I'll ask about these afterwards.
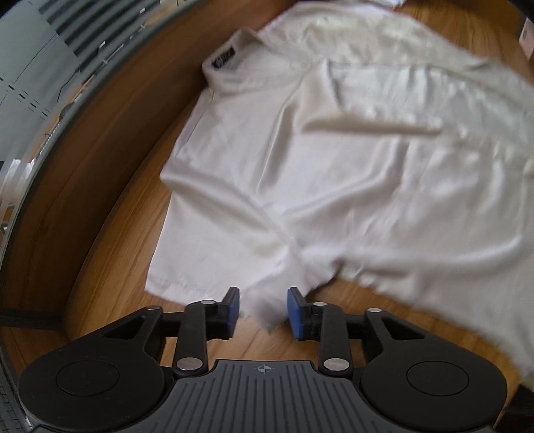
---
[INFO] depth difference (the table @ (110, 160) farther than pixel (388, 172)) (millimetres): 43
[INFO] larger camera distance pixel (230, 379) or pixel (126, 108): pixel (126, 108)
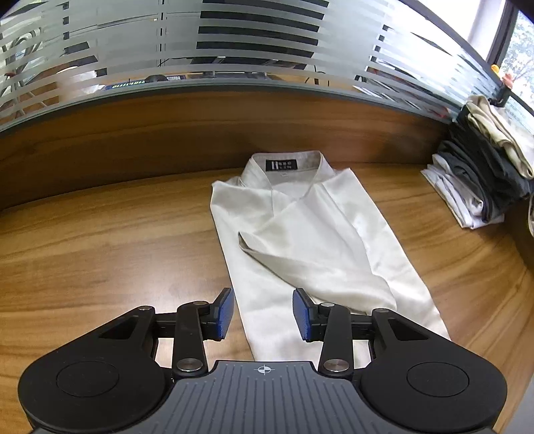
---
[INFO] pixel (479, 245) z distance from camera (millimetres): 389
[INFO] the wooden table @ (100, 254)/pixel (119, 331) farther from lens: wooden table @ (100, 254)
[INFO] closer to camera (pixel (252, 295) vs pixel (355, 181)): pixel (252, 295)
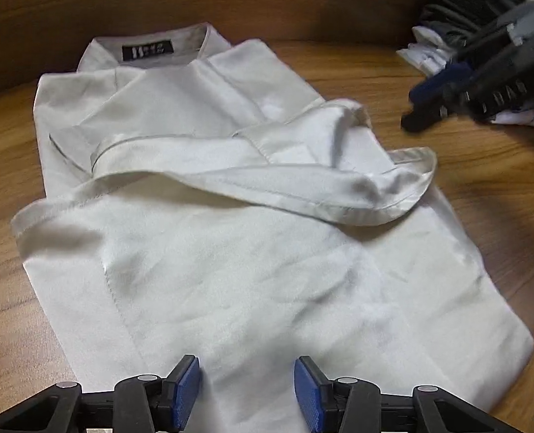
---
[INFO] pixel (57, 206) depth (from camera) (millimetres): 188
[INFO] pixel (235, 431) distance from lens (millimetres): 132
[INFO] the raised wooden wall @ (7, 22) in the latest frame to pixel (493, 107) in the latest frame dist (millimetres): 387
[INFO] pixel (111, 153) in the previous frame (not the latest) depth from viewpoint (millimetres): 274
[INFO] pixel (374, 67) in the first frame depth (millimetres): 280
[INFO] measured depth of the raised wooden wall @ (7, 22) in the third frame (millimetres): 241
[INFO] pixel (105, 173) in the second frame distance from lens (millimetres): 293
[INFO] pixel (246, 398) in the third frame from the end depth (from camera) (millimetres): 50
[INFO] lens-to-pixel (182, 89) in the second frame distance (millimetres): 249
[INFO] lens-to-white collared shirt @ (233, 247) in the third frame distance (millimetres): 181
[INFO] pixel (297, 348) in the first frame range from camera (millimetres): 205
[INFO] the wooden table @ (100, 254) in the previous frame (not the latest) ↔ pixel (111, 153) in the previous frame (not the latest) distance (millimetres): 134
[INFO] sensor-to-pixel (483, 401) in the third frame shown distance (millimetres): 156
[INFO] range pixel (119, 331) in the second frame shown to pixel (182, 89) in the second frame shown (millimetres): 271
